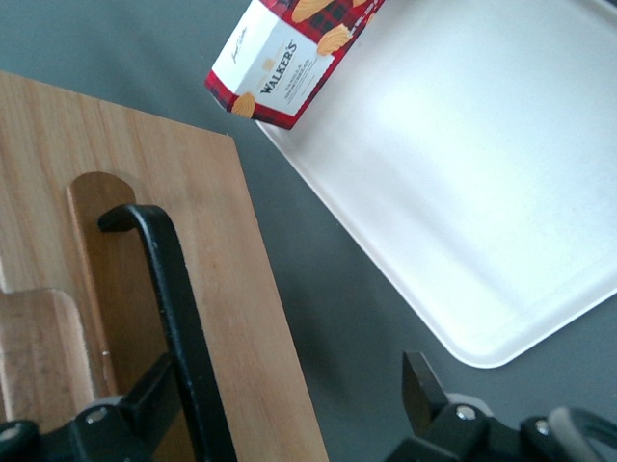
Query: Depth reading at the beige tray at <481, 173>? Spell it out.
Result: thirty-two centimetres
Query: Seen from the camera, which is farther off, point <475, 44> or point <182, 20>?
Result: point <182, 20>
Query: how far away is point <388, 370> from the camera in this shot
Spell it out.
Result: thirty-eight centimetres
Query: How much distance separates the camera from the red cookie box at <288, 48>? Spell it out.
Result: thirty-three centimetres
